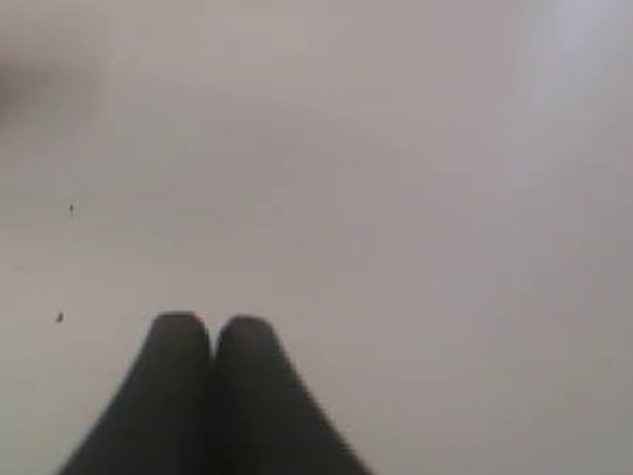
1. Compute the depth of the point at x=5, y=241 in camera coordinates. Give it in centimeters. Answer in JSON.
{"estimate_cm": 39.0}
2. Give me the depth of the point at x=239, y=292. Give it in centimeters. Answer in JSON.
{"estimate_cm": 39.3}
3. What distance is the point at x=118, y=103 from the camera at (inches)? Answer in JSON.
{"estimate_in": 18.7}
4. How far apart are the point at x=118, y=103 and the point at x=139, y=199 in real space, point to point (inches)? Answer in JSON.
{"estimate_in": 2.8}
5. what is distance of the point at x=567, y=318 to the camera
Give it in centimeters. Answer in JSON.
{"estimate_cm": 41.8}
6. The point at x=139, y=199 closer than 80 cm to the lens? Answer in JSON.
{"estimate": true}
